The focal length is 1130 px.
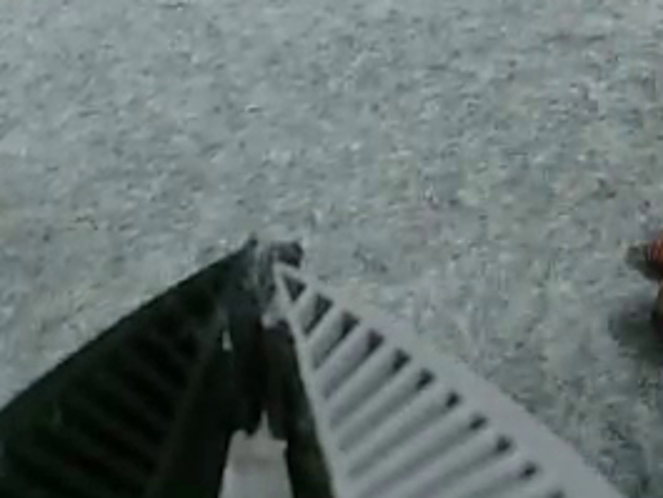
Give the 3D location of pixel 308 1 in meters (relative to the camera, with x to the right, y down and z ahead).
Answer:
(-0.007, -0.080, 0.358)

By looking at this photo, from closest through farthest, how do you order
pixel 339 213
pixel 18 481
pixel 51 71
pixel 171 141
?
pixel 18 481
pixel 339 213
pixel 171 141
pixel 51 71

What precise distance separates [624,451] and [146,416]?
13.9 cm

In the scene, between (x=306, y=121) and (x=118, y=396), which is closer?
(x=118, y=396)

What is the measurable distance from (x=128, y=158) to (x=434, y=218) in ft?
0.31

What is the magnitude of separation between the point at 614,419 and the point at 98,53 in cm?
20.9

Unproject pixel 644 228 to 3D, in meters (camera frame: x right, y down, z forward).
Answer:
(0.072, -0.005, 0.262)

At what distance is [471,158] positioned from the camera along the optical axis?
0.950 feet

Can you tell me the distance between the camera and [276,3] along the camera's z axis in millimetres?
360

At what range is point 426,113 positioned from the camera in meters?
0.31

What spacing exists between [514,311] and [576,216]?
32 mm

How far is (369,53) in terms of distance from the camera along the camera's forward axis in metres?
0.33

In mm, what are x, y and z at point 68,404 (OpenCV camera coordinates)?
(-25, 15, 108)

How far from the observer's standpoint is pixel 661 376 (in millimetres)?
234

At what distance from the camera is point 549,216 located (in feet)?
0.89

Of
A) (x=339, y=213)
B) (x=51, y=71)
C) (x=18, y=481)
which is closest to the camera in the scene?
(x=18, y=481)

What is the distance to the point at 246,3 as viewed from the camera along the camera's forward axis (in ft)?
1.20

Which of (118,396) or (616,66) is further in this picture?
(616,66)

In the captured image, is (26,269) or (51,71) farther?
(51,71)

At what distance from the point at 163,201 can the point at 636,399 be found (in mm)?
134

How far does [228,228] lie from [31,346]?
0.06m

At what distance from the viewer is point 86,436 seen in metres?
0.10

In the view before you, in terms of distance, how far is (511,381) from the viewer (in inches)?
9.46
